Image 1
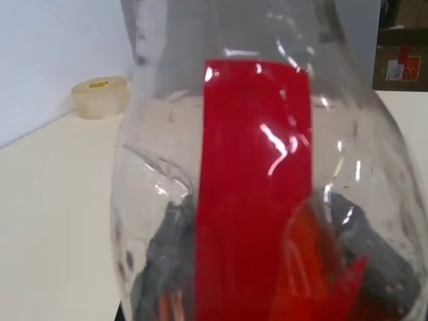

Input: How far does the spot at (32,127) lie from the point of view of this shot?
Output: 63.9 centimetres
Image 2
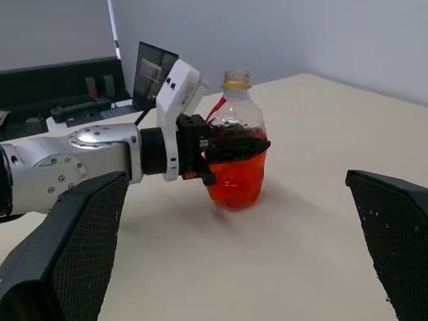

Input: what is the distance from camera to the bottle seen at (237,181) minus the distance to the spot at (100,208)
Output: 29.4 centimetres
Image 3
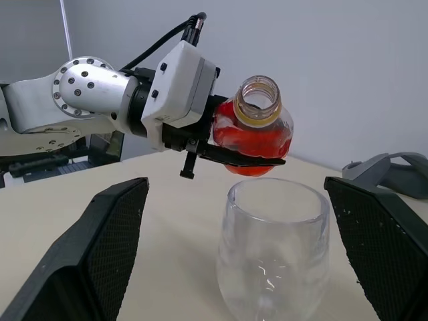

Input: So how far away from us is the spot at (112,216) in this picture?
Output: 6.8 centimetres
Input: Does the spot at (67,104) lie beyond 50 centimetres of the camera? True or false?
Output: False
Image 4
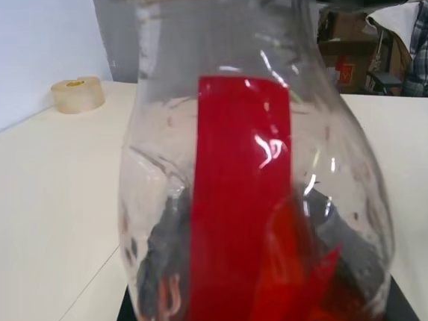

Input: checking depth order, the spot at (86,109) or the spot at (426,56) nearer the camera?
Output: The spot at (86,109)
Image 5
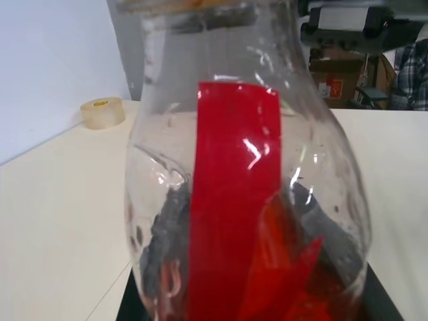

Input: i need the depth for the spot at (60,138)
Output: 66.5 centimetres
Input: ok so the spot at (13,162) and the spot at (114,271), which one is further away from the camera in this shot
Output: The spot at (13,162)
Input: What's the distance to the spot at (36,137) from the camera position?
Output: 61.2 centimetres
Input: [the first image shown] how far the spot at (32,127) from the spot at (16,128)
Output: 3.2 centimetres
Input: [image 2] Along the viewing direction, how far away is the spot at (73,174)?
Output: 27.7 centimetres
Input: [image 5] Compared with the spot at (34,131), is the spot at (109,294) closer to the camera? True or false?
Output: True
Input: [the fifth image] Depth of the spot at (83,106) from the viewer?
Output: 68.2 centimetres
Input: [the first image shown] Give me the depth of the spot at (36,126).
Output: 64.7 centimetres
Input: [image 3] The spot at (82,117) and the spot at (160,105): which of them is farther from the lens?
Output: The spot at (82,117)
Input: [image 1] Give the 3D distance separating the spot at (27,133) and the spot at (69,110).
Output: 10.1 centimetres
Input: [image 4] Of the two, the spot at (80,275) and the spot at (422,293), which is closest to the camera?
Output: The spot at (422,293)
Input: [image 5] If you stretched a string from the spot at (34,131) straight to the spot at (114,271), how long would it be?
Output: 47.2 centimetres
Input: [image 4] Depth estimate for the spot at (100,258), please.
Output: 31.2 centimetres
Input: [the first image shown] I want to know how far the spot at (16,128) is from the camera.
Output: 61.0 centimetres
